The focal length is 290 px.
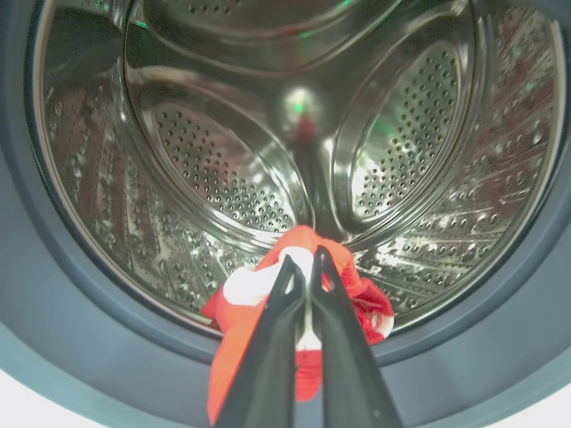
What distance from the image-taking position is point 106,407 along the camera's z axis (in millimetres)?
169

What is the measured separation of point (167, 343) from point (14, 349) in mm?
95

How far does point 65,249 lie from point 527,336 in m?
0.275

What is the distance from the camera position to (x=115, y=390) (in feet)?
0.582

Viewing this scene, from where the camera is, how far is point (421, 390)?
0.186 m

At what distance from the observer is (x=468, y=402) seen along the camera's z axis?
15.8 centimetres

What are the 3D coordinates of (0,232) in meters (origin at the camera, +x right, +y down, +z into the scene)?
(-0.139, 0.009, 0.145)

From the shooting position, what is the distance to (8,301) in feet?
0.477

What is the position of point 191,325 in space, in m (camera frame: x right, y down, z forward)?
(-0.074, 0.088, 0.236)

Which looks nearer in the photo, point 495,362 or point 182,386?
point 495,362

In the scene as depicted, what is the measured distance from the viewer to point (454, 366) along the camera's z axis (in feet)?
0.581

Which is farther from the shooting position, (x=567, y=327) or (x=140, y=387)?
(x=140, y=387)

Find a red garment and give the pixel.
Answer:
[235, 308]

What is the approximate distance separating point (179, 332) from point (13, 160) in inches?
6.06

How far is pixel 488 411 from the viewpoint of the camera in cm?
14.8

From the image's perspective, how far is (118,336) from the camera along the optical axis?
7.92 inches

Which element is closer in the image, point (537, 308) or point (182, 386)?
point (537, 308)

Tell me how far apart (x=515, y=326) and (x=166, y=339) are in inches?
9.09
